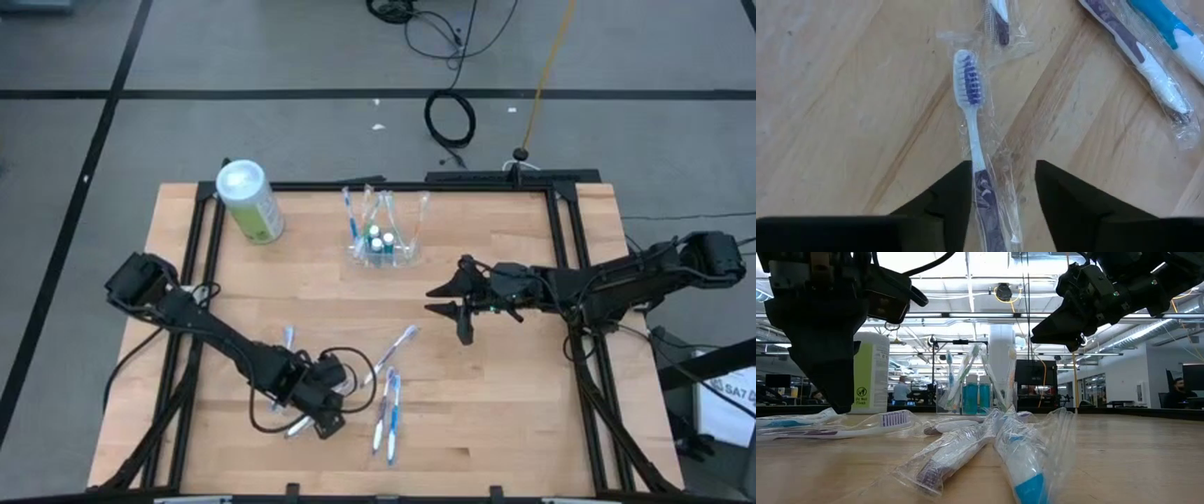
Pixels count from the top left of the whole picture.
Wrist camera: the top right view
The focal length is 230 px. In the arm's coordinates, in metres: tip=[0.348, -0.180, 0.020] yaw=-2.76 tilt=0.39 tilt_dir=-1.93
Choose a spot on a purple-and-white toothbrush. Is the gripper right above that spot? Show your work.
Purple-and-white toothbrush: at (974, 126)
Where the gripper would land: (989, 158)
Error right in the picture ≈ -0.009 m
Error up in the picture ≈ 0.020 m
Picture right, in the arm's axes = (cos(yaw), sin(yaw)) = (cos(-2.76), sin(-2.76)) = (-0.928, -0.372)
Picture up, in the arm's axes = (-sin(yaw), cos(yaw)) = (0.372, -0.928)
Move = error right · picture right + error up · picture up = -0.009 · (-0.928, -0.372) + 0.020 · (0.372, -0.928) = (0.016, -0.015) m
Target = tip + move = (0.348, -0.180) + (0.016, -0.015) = (0.364, -0.195) m
Length of the move = √(0.016² + (-0.015)²) = 0.022 m
Lined up (within 0.02 m)? 0.022 ≥ 0.02, so no
